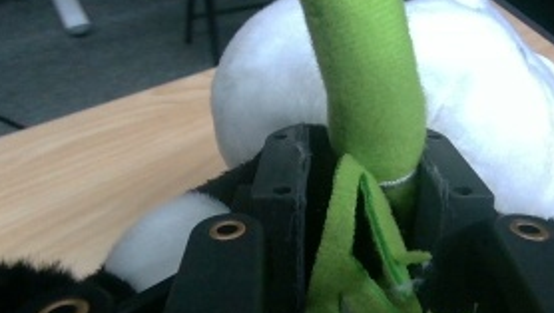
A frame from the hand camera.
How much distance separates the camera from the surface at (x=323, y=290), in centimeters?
Roughly 7.6cm from the viewpoint.
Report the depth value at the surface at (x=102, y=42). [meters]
About 1.439m from the camera.
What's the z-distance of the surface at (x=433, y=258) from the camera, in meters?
It's roughly 0.075m from the lens.
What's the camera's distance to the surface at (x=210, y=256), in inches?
I'd estimate 2.6in.
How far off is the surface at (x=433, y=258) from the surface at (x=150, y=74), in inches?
Close to 54.3in.
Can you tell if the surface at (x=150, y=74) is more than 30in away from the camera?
Yes.
